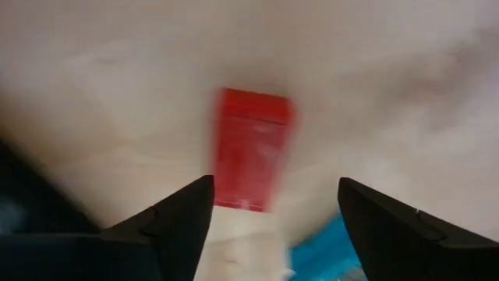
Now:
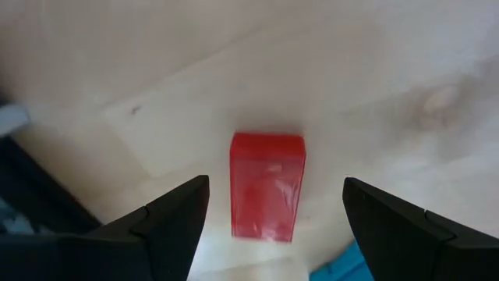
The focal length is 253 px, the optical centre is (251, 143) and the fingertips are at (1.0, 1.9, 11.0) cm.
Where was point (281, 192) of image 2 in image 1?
[266, 156]
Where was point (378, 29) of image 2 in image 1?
out of view
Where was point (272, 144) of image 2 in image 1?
[260, 102]
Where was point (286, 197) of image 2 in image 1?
[270, 161]
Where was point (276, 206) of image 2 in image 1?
[259, 171]
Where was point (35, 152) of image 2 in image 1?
out of view
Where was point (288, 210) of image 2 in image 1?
[270, 176]
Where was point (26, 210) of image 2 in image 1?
out of view
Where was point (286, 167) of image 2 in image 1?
[273, 130]
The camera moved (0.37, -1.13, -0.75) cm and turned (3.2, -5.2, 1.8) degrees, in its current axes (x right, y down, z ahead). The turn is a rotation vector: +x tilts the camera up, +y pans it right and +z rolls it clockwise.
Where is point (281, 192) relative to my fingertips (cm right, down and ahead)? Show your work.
Same point in image 1: (266, 156)
Lens distortion: small
With the camera's turn undone = (266, 156) rotated by (-3.2, 5.2, -1.8) degrees = (290, 170)
Parallax in y = 170 - 192 = -22 px
Pixels from centre = 170 - 143 = 27 px
Depth = (focal length * move down - pixels from centre * move ahead) / parallax = (253 * (-1.13) - 27 * (-0.75)) / (-22) = (-285.89 - (-20.25)) / (-22) = -265.64 / (-22) = 12.1 cm
Right of the camera = (x - centre x) * depth / focal length = (281 - 251) * 12.1 / 253 = 1.4 cm
Down from the camera = (y - centre y) * depth / focal length = (192 - 143) * 12.1 / 253 = 2.3 cm
Offset = (right, down, depth) - fingertips = (1.4, 2.3, 12.1) - (1.0, 1.9, 11.0) = (0.4, 0.4, 1.1) cm
Would closing now pinch that exact spot? maybe
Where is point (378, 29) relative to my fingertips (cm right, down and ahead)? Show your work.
Same point in image 1: out of view, so can't triangulate
Depth ≈ 9.7 cm
Right of the camera = (x - centre x) * depth / focal length = (378 - 251) * 9.7 / 253 = 4.9 cm
Down from the camera = (y - centre y) * depth / focal length = (29 - 143) * 9.7 / 253 = -4.4 cm
Offset = (right, down, depth) - fingertips = (4.9, -4.4, 9.7) - (1.0, 1.9, 11.0) = (3.9, -6.3, -1.3) cm
Would closing now pinch that exact spot? no
